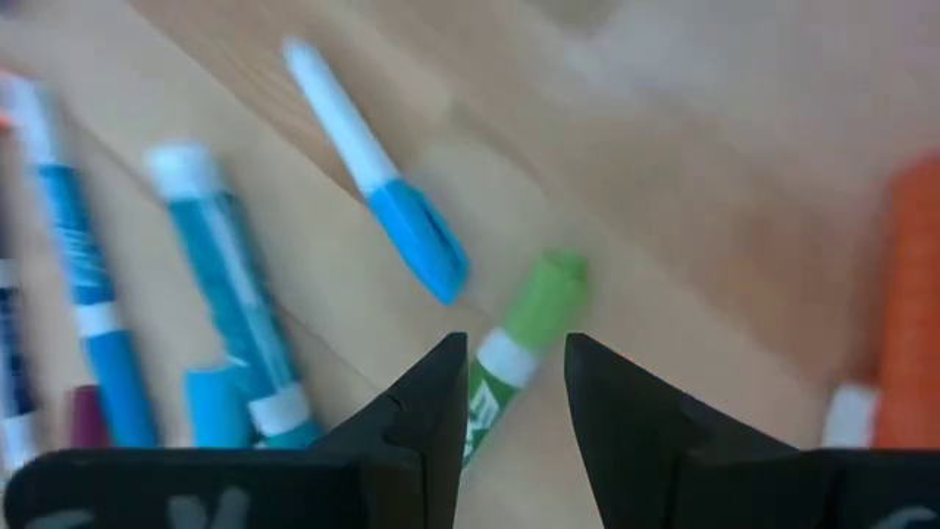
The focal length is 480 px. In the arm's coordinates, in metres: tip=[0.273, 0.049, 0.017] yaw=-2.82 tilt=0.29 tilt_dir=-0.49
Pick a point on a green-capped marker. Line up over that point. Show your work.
Green-capped marker: pixel (525, 331)
Where the gripper would land: (524, 326)
Gap right in the image ~ 0.000 m
Gap up in the image ~ -0.001 m
Image right, in the arm's axes = (cos(yaw), sin(yaw)) = (cos(-2.82), sin(-2.82)) = (-0.949, -0.316)
Image up, in the arm's axes = (-sin(yaw), cos(yaw)) = (0.316, -0.949)
Move = gap right * image right + gap up * image up = 0.000 * (-0.949, -0.316) + (-0.001) * (0.316, -0.949) = (0.000, 0.001) m
New position = tip + move = (0.273, 0.049) + (0.000, 0.001) = (0.273, 0.050) m
Length of the move = sqrt(0.000**2 + 0.001**2) = 0.001 m
Lined up before moving (within 0.02 m)? 0.001 < 0.02, so yes
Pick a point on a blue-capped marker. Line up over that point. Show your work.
Blue-capped marker: pixel (385, 206)
Where the gripper would land: (524, 326)
Gap right in the image ~ -0.039 m
Gap up in the image ~ 0.031 m
Image right, in the arm's axes = (cos(yaw), sin(yaw)) = (cos(-2.82), sin(-2.82)) = (-0.949, -0.316)
Image up, in the arm's axes = (-sin(yaw), cos(yaw)) = (0.316, -0.949)
Move = gap right * image right + gap up * image up = -0.039 * (-0.949, -0.316) + 0.031 * (0.316, -0.949) = (0.047, -0.017) m
New position = tip + move = (0.273, 0.049) + (0.047, -0.017) = (0.320, 0.032) m
Length of the move = sqrt(0.047**2 + (-0.017)**2) = 0.050 m
Lined up before moving (within 0.02 m)? 0.050 >= 0.02, so no
